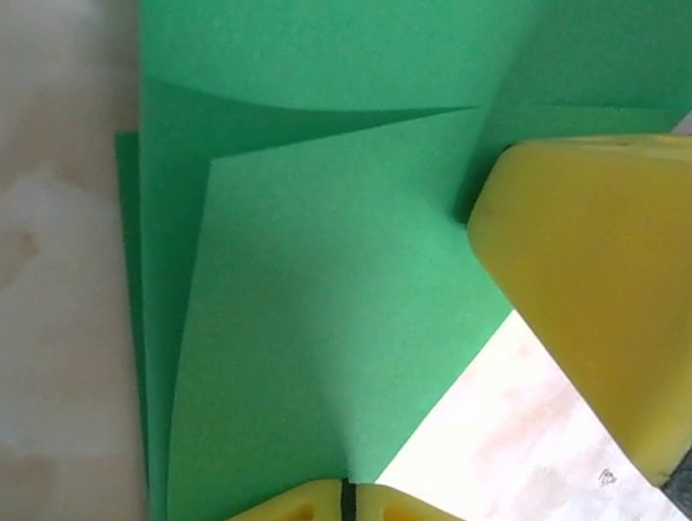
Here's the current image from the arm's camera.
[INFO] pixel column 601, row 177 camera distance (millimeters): 70
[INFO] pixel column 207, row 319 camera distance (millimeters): 69
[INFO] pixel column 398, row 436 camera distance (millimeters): 97
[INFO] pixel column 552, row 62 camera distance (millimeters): 84
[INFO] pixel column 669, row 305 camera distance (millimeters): 63
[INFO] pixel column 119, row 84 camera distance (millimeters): 56
